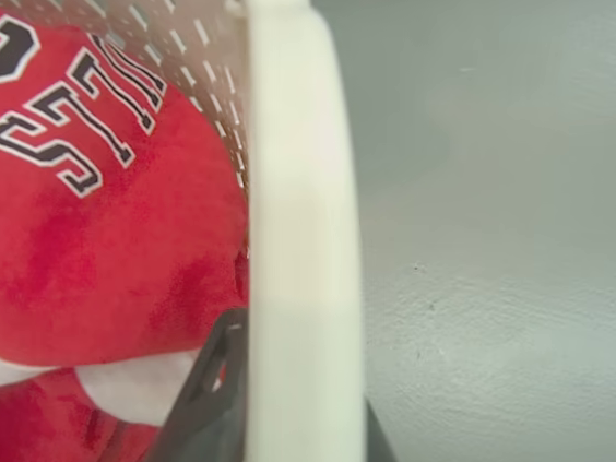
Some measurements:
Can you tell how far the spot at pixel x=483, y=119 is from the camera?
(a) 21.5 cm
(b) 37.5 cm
(a)
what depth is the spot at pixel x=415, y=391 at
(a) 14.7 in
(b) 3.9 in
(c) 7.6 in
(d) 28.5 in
(c)
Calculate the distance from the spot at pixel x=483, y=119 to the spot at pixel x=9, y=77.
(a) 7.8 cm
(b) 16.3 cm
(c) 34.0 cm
(b)
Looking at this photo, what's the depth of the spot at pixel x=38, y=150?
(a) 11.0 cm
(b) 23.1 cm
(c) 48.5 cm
(a)
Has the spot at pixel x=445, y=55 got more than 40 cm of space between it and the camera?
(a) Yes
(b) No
(b)
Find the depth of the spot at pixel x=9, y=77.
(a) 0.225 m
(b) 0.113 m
(b)
